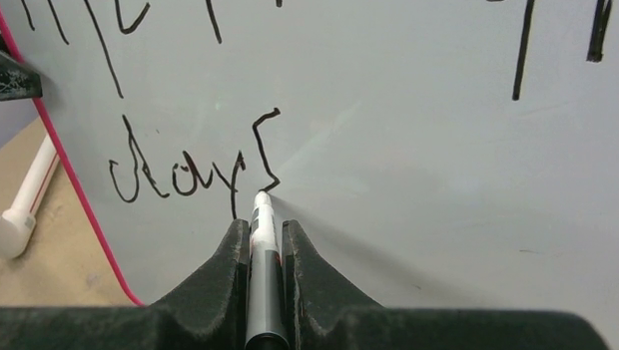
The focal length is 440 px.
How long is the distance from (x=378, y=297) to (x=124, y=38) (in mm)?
186

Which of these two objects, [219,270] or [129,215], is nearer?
[219,270]

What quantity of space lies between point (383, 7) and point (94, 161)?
0.191 meters

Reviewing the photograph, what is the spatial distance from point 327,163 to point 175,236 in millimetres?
120

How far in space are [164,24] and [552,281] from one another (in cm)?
20.7

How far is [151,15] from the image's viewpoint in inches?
7.63

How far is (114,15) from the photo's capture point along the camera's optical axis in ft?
0.656

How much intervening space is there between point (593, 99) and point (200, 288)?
0.475ft

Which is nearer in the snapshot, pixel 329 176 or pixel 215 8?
pixel 215 8

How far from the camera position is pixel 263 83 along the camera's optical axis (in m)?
0.193

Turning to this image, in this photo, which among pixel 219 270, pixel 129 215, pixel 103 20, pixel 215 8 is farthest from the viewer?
pixel 129 215

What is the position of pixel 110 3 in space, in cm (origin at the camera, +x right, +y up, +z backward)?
(-9.4, 8.1, -19.7)

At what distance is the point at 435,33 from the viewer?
161 mm

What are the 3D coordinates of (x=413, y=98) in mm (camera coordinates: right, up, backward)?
(41, 30, -176)

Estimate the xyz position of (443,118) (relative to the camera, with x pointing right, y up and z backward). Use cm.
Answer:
(5.2, 2.2, -17.5)

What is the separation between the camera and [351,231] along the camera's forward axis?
0.716ft

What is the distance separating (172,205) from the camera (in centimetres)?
25.2

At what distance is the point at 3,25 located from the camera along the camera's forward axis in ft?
0.735

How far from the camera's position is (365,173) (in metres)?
0.199

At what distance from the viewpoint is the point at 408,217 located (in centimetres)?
20.4

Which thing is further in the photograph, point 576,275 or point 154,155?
point 154,155

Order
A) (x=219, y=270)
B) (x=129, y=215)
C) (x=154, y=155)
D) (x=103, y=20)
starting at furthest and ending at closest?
(x=129, y=215) → (x=154, y=155) → (x=103, y=20) → (x=219, y=270)

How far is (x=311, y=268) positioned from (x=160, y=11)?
0.142 meters
